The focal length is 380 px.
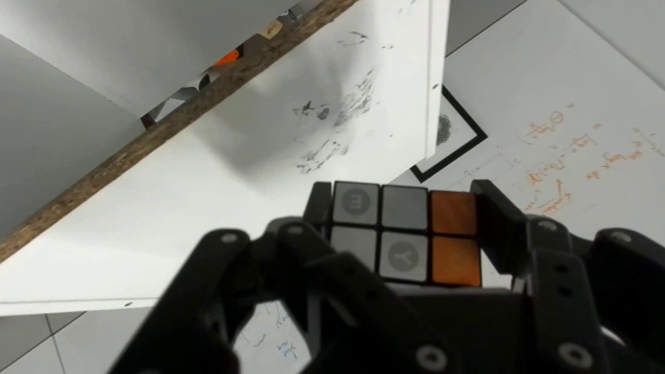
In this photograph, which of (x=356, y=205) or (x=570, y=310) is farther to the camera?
(x=356, y=205)

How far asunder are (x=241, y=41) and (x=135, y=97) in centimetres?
16.4

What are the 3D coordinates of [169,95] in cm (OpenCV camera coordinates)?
(-23.8, -13.4, 55.0)

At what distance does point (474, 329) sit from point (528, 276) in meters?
0.022

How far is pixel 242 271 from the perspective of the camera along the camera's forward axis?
11.0 cm

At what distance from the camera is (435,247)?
0.481 feet

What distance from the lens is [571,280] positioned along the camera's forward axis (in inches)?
3.52

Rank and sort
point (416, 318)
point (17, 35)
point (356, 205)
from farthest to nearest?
point (17, 35) → point (356, 205) → point (416, 318)

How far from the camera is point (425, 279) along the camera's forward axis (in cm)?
14.0

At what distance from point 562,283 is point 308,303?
2.46 inches

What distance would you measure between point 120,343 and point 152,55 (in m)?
0.912

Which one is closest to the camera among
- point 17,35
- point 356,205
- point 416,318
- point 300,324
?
point 416,318

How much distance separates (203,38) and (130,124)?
16.9 centimetres

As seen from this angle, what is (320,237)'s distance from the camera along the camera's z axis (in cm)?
11.7

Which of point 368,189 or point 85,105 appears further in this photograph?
point 85,105

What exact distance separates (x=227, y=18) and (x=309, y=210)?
44.4 centimetres

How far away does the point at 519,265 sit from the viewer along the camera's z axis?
0.423ft

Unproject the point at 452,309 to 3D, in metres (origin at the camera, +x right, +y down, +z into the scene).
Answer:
(0.028, 0.028, 0.088)

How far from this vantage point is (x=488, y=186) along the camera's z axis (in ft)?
0.523

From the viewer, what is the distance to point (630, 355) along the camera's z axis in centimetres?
7.7

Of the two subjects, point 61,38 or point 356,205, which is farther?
point 61,38

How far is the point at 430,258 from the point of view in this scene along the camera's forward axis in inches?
5.68

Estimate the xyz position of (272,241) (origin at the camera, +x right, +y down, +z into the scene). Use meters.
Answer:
(-0.020, 0.017, 0.122)
